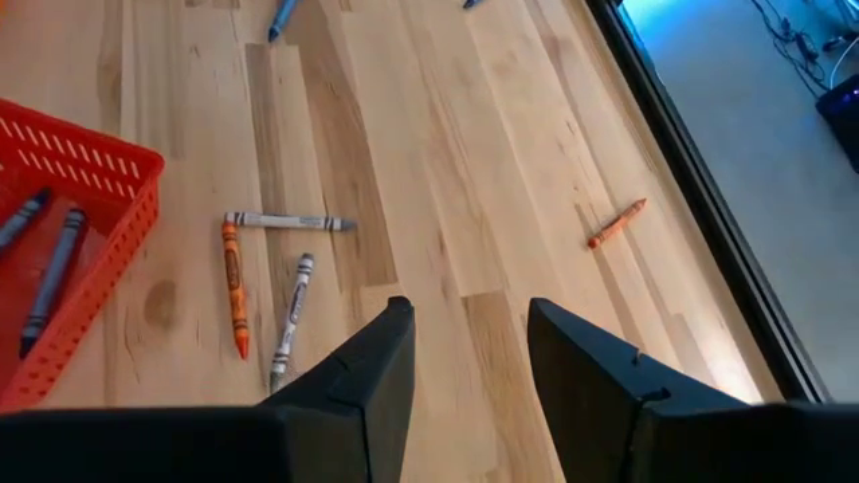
1. If the grey crayon at pixel (75,219) were moved to the other side of the reddish-orange crayon at pixel (228,230), which way would it travel in the picture, right or left?
Right
2. If air were blown at the grey crayon at pixel (75,219) from the photo's middle outward, which way would the grey crayon at pixel (75,219) be pushed, right or left?
Left
3. Pulling the reddish-orange crayon at pixel (228,230) toward the side edge of the photo it's closest to: left or right?
Left
4. If you swept your gaze across the photo from one side edge to the other, which edge, right or left, should you start from to reach the orange basket at pixel (99,172) as early as possible?
Left
5. Would you need to subtract from the orange basket at pixel (99,172)'s x-coordinate to reach the centre's x?
No
